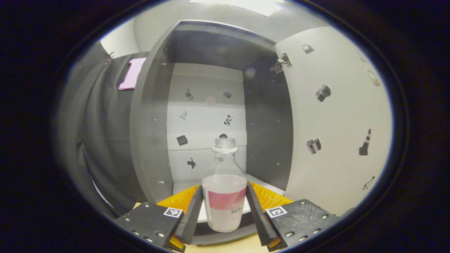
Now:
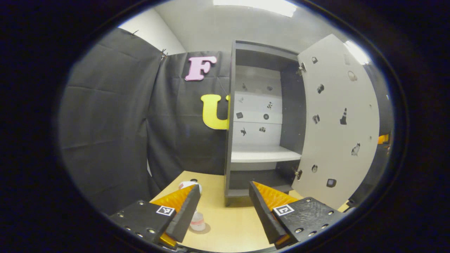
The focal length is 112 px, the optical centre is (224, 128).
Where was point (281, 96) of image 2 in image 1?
[244, 106]
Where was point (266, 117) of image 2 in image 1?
[224, 138]
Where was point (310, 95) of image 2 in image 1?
[300, 103]
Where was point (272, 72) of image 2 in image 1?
[231, 72]
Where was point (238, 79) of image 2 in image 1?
[178, 83]
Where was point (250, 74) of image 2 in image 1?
[198, 74]
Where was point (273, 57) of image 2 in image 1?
[236, 46]
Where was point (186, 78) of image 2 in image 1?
[120, 86]
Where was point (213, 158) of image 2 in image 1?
hidden
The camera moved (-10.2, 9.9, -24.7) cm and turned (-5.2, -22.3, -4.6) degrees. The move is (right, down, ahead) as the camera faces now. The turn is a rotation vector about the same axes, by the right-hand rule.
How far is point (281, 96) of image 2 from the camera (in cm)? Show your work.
Same point in image 1: (244, 106)
Lens distortion: too large to triangulate
Depth by eye ≈ 71.3 cm
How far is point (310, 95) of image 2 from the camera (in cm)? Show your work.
Same point in image 1: (300, 103)
Lens distortion: too large to triangulate
Depth by eye ≈ 39.0 cm
